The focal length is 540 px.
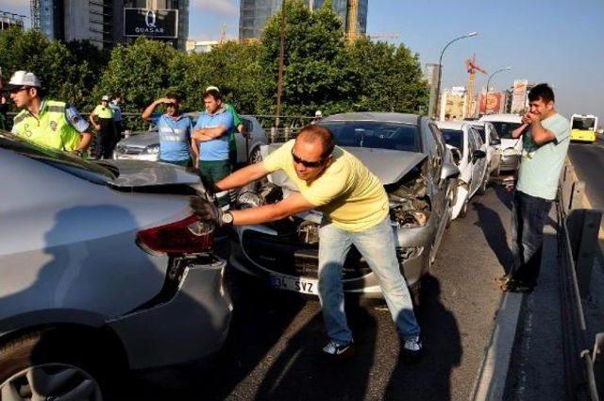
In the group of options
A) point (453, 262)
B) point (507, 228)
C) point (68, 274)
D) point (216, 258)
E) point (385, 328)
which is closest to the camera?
point (68, 274)

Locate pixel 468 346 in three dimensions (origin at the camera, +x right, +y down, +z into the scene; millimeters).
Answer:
(1192, 1046, 3863)

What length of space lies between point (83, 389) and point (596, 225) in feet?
14.9

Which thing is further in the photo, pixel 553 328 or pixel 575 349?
pixel 553 328

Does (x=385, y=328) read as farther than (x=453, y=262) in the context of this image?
No

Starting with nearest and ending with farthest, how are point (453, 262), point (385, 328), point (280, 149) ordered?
point (280, 149)
point (385, 328)
point (453, 262)

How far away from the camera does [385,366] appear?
3.53 metres

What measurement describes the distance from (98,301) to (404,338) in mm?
2159

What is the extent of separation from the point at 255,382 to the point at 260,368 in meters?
0.19

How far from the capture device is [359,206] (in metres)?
3.39

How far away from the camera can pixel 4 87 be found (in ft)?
16.2

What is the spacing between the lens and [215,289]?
2.63 m

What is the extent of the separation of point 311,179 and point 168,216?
0.95 meters

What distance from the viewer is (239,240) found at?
435 cm

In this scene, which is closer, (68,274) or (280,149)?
(68,274)

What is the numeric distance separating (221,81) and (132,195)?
148ft

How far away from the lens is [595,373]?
2.45m

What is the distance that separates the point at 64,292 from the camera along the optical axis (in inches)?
82.7

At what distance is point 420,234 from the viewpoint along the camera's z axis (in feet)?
13.6

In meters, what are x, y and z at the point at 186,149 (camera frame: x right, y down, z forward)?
(-1.40, -0.62, 6.54)

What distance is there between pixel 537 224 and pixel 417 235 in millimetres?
1466

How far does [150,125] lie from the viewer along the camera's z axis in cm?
1575

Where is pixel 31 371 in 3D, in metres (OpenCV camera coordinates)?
(-1.04, 0.66, 2.08)
